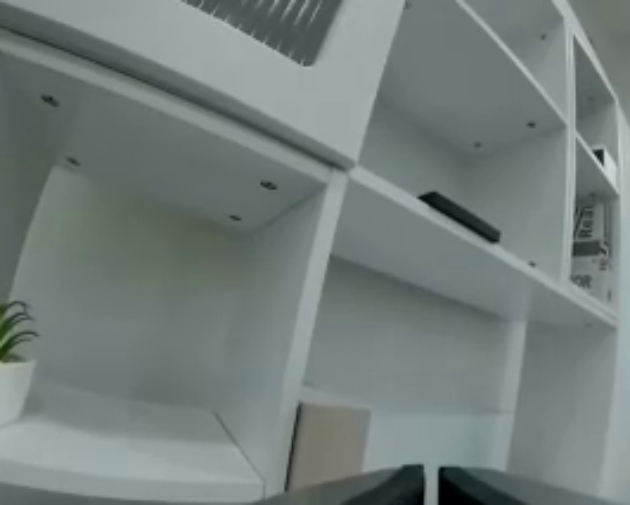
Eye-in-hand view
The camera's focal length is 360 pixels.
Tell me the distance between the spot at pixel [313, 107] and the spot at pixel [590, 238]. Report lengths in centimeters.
Looks like 71.7 cm.
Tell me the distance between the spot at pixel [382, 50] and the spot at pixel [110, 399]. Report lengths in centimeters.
Looks like 46.8 cm.
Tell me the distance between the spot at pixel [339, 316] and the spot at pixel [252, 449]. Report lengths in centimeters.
Looks like 32.6 cm.
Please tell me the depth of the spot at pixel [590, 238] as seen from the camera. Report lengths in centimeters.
Around 64.4 cm.
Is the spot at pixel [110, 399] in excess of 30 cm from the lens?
Yes
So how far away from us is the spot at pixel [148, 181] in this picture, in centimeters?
Maybe 37.7 cm.
